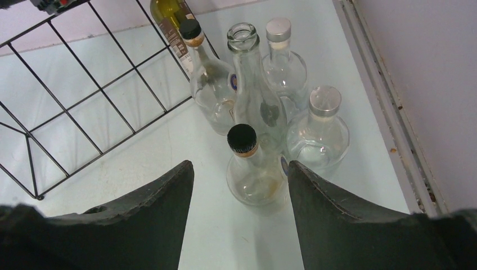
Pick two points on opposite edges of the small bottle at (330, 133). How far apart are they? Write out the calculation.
True size ≈ 7.7 cm
Edges: (299, 115), (349, 144)
Size in pixels = √((349 − 299)² + (144 − 115)²) = 58 px
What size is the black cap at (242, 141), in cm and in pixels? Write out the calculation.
True size ≈ 2.8 cm
Edges: (242, 124), (242, 153)
Size in pixels = 153 − 124 = 29 px
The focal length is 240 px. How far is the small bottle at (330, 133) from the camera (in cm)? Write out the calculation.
Distance = focal length × true size / size in pixels = 240 × 7.7 / 58 = 31.9 cm
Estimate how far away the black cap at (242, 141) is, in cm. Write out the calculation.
Distance = focal length × true size / size in pixels = 240 × 2.8 / 29 = 23.2 cm
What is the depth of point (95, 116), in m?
0.614
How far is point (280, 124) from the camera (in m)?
0.350
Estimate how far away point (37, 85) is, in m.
0.706
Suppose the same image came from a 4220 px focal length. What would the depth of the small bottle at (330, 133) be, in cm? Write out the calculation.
Distance = focal length × true size / size in pixels = 4220 × 7.7 / 58 = 560.2 cm
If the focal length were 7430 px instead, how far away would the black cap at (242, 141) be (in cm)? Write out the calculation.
Distance = focal length × true size / size in pixels = 7430 × 2.8 / 29 = 717.4 cm
